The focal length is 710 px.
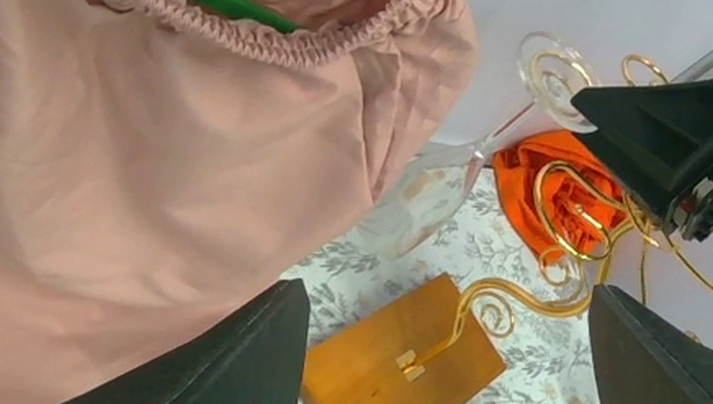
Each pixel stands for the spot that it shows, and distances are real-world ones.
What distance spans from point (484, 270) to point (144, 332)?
0.403 meters

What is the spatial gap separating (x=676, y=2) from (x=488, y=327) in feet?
1.330

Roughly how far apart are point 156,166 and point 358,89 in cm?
11.0

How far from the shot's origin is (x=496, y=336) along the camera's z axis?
75.3cm

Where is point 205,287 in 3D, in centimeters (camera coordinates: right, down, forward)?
(-9.5, 5.5, 47.0)

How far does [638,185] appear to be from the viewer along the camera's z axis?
0.394 meters

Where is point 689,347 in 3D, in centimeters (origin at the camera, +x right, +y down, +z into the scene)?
(5.1, 2.2, 10.1)

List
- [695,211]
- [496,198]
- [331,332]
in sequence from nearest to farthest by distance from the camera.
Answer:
[695,211] < [331,332] < [496,198]

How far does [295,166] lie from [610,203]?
0.628 m

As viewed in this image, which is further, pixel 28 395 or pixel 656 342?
pixel 28 395

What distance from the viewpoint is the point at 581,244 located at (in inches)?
35.50

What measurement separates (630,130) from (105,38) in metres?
0.265

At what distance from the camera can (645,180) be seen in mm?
389

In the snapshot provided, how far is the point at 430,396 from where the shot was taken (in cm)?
65.1

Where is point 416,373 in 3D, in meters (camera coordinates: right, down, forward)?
(0.057, 0.161, 0.655)

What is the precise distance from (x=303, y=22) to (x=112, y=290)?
22.7 centimetres

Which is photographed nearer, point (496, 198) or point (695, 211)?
point (695, 211)

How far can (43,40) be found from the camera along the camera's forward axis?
0.301 metres

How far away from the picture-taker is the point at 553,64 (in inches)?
16.44

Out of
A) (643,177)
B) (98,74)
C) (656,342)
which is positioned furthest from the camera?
(643,177)

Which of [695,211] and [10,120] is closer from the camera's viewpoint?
[10,120]

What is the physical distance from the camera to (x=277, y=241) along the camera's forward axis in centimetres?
42.0

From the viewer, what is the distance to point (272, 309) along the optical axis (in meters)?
0.128
